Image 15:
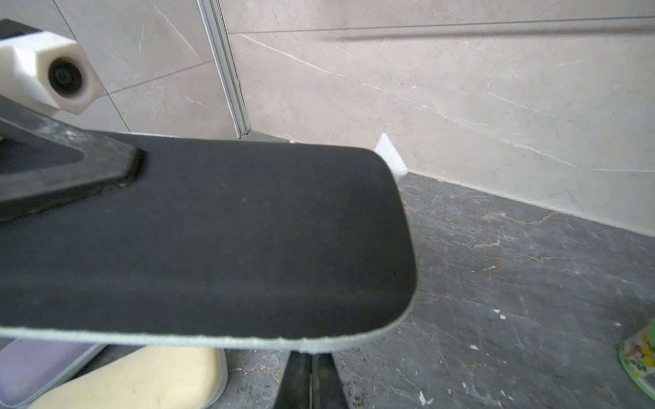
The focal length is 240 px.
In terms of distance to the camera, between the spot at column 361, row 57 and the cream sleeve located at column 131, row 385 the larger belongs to the spot at column 361, row 57.
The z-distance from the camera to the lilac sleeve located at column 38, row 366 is 225 millimeters.
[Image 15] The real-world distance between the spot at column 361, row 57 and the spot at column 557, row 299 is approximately 437 millimeters.
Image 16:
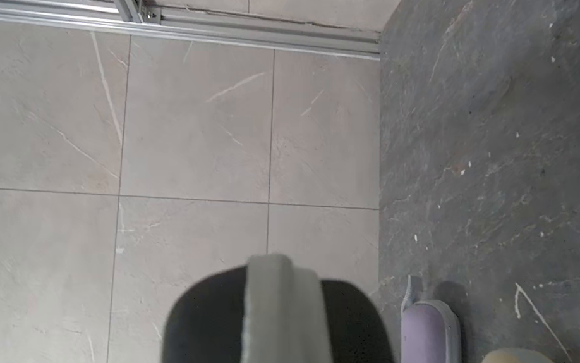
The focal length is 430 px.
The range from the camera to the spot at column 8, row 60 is 732 millimeters.
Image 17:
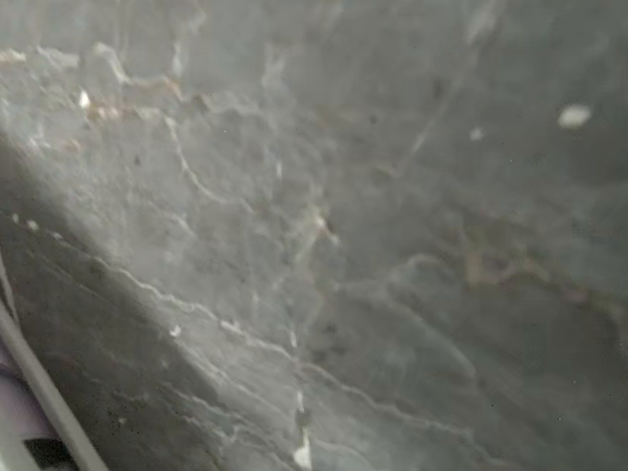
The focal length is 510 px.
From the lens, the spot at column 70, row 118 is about 121 millimeters away.
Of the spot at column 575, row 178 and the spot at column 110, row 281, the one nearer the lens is the spot at column 575, row 178.
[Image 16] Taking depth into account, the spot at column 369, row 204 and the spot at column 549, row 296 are 472 millimeters apart.
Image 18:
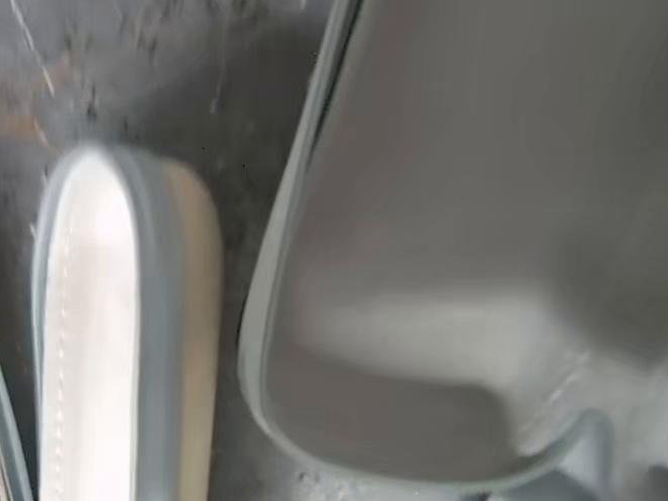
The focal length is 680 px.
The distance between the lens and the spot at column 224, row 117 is 177 millimeters.
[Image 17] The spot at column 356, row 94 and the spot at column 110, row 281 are 65 millimeters apart.
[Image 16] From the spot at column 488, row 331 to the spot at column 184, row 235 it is 505 millimeters.
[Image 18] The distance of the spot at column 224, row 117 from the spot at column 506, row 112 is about 67 millimeters.
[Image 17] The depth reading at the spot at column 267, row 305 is 108 millimeters.
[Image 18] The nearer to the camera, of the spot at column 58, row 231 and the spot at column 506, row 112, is the spot at column 58, row 231.
